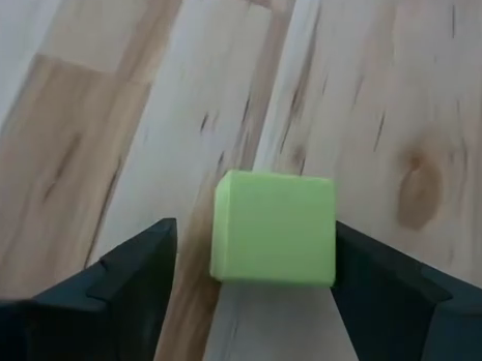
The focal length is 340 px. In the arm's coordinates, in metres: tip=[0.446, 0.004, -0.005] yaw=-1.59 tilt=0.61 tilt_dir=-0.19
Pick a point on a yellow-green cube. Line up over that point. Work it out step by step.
Yellow-green cube: pixel (274, 229)
Where the gripper would land: (255, 236)
Error right in the image ~ 0.000 m
Error up in the image ~ 0.000 m
Image right, in the arm's axes = (cos(yaw), sin(yaw)) = (cos(-1.59), sin(-1.59)) = (-0.019, -1.000)
Image up, in the arm's axes = (-sin(yaw), cos(yaw)) = (1.000, -0.019)
Move = error right * image right + error up * image up = 0.000 * (-0.019, -1.000) + 0.000 * (1.000, -0.019) = (0.000, 0.000) m
New position = tip + move = (0.446, 0.004) + (0.000, 0.000) = (0.446, 0.004) m
Length of the move = sqrt(0.000**2 + 0.000**2) = 0.000 m
Lined up before the move (within 0.02 m)? 0.000 < 0.02, so yes
